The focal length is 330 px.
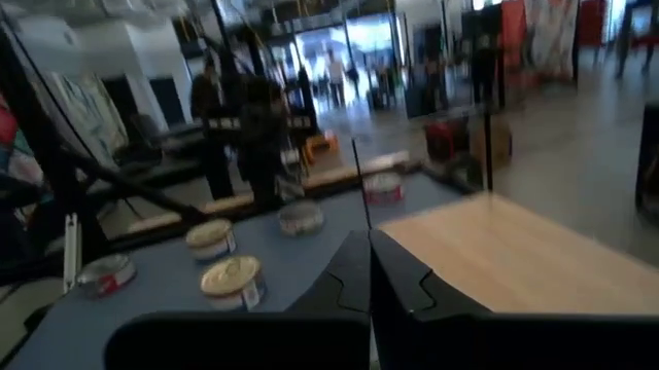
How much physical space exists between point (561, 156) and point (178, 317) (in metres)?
3.702

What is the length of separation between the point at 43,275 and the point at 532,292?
84.0cm

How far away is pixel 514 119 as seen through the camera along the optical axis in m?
3.995

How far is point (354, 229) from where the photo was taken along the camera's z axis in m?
0.590

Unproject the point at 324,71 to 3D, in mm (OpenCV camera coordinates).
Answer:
(-77, -1401, 4055)

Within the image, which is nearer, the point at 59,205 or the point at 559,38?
the point at 59,205

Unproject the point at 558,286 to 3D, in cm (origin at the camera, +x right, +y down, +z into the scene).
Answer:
(21.4, 9.3, 31.2)

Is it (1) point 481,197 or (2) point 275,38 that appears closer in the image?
(1) point 481,197

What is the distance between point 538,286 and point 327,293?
0.330 metres

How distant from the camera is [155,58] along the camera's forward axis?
290.3 centimetres

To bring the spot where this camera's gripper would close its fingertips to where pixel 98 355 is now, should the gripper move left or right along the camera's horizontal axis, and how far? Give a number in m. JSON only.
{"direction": "left", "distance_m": 0.298}

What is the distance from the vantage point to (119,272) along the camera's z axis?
560mm

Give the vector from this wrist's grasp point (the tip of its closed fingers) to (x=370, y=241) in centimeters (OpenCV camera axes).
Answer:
(0.0, -0.3, -1.5)

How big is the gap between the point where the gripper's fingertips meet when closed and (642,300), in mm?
310

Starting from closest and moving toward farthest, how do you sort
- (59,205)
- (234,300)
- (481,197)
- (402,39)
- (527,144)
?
(234,300), (481,197), (59,205), (527,144), (402,39)

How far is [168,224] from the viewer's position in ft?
2.452

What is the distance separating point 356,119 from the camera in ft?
14.000

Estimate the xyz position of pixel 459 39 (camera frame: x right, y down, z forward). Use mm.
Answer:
(1489, -1713, 3864)

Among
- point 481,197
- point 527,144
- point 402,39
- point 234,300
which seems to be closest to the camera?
point 234,300

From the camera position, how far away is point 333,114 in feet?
13.796

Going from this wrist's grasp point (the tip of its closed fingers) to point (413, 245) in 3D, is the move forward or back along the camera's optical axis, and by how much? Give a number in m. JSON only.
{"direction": "forward", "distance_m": 0.318}

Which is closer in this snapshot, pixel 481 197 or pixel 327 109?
pixel 481 197

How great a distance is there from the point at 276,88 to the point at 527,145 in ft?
12.064

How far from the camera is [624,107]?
3.617m

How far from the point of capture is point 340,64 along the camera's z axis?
406.8cm

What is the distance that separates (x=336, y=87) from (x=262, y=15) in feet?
3.800

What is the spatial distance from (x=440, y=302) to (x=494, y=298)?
0.297 m
